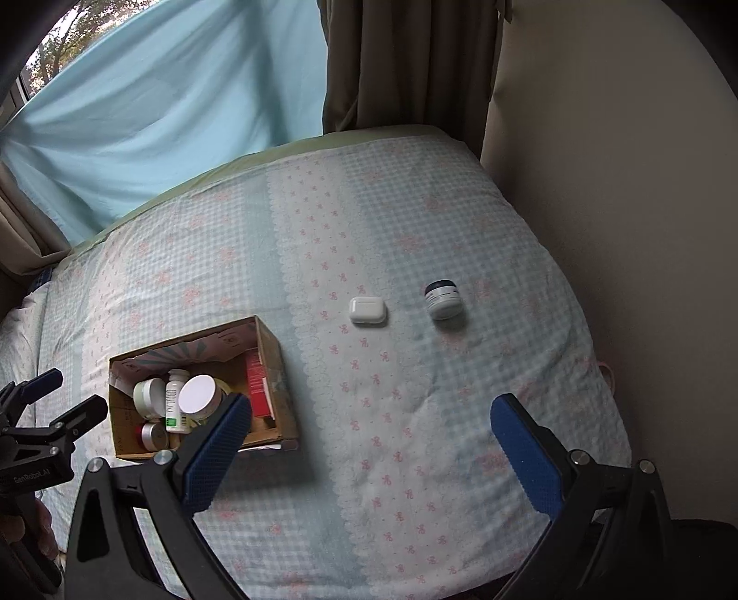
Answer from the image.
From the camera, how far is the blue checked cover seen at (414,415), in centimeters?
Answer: about 39.3 cm
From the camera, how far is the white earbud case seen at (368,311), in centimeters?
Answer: about 44.1 cm
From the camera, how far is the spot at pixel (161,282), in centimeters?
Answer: about 48.9 cm
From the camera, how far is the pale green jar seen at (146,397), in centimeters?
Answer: about 33.4 cm
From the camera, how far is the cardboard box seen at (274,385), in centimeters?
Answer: about 34.0 cm
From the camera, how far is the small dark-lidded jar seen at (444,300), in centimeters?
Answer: about 40.7 cm
